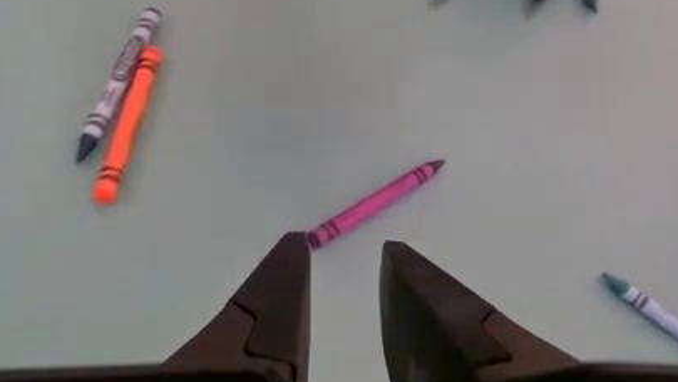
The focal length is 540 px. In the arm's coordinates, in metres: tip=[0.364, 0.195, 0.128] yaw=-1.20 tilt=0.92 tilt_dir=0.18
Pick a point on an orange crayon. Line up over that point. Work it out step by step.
Orange crayon: pixel (107, 186)
Spot straight below the gripper: (249, 377)
Offset right in the picture: about -0.066 m
Offset up in the picture: about 0.070 m
Picture right, in the arm's axes = (cos(yaw), sin(yaw)) = (cos(-1.20), sin(-1.20)) = (0.362, -0.932)
Picture up, in the arm's axes = (-sin(yaw), cos(yaw)) = (0.932, 0.362)
Move = offset right * picture right + offset up * picture up = -0.066 * (0.362, -0.932) + 0.070 * (0.932, 0.362) = (0.041, 0.087) m
New position = tip + move = (0.364, 0.195) + (0.041, 0.087) = (0.405, 0.282) m
Distance to move = sqrt(0.041^2 + 0.087^2) = 0.096 m
Lined up to begin with (within 0.02 m)? 0.096 >= 0.02, so no
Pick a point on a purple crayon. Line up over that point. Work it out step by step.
Purple crayon: pixel (404, 185)
Spot straight below the gripper: (249, 377)
Offset right in the picture: about 0.072 m
Offset up in the picture: about 0.094 m
Picture right, in the arm's axes = (cos(yaw), sin(yaw)) = (cos(-1.20), sin(-1.20)) = (0.362, -0.932)
Picture up, in the arm's axes = (-sin(yaw), cos(yaw)) = (0.932, 0.362)
Move = offset right * picture right + offset up * picture up = 0.072 * (0.362, -0.932) + 0.094 * (0.932, 0.362) = (0.114, -0.033) m
New position = tip + move = (0.364, 0.195) + (0.114, -0.033) = (0.478, 0.162) m
Distance to move = sqrt(0.114^2 + (-0.033)^2) = 0.119 m
Lined up to begin with (within 0.02 m)? 0.119 >= 0.02, so no
